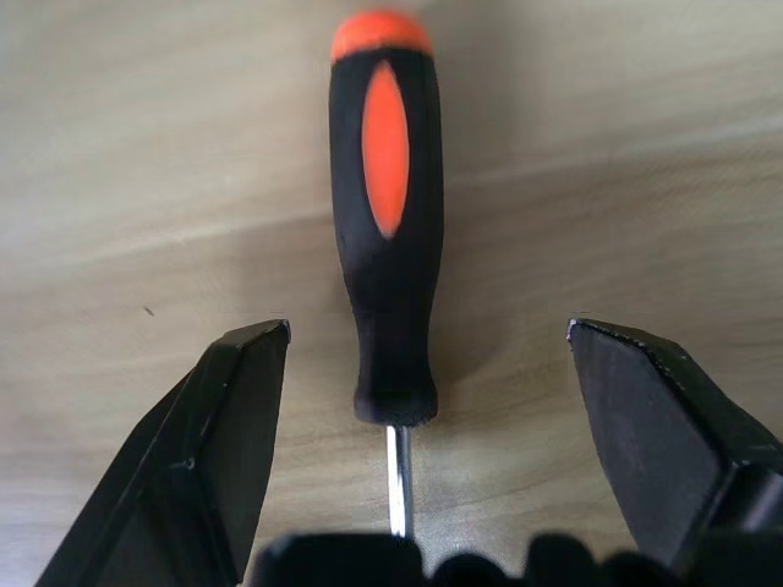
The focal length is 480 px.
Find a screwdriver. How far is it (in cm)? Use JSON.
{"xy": [383, 219], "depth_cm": 10.3}
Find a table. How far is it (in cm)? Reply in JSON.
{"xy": [148, 182], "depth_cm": 14.1}
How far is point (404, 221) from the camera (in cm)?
10.4
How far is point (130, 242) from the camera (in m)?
0.143
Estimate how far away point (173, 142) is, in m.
0.140
